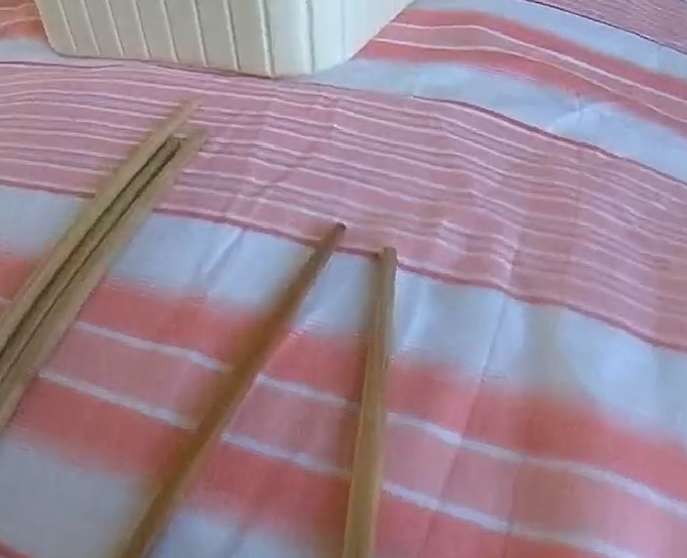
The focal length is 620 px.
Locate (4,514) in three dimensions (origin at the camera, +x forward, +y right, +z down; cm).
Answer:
(12.6, -8.3, 5.2)

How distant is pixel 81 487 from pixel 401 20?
23.2 cm

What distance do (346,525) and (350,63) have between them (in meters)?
0.182

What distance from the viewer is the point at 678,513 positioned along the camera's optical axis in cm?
12.4

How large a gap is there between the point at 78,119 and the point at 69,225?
0.208ft

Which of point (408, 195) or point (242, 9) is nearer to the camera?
point (408, 195)

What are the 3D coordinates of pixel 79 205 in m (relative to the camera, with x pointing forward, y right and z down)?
(0.193, -0.086, -0.028)

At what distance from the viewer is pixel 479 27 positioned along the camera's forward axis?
262mm

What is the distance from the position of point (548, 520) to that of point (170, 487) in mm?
86

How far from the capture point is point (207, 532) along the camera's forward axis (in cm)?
12.4

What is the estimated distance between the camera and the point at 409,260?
173mm

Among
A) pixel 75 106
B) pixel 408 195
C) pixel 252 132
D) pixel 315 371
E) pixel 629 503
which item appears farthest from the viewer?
pixel 75 106

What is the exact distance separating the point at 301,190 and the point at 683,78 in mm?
193

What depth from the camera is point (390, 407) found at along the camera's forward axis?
0.143 m

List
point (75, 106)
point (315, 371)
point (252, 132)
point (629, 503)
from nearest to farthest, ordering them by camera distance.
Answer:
point (629, 503) → point (315, 371) → point (252, 132) → point (75, 106)

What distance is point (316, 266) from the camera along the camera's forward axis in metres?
0.171

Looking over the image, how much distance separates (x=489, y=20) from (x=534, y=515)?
8.95 inches

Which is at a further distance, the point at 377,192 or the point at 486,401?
the point at 377,192

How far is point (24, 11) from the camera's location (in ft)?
1.021

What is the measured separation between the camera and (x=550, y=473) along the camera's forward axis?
5.16 inches

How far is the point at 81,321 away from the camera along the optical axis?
0.533 ft

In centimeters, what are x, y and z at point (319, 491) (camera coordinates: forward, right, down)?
(13.0, -0.5, 4.6)

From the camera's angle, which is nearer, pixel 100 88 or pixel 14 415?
pixel 14 415
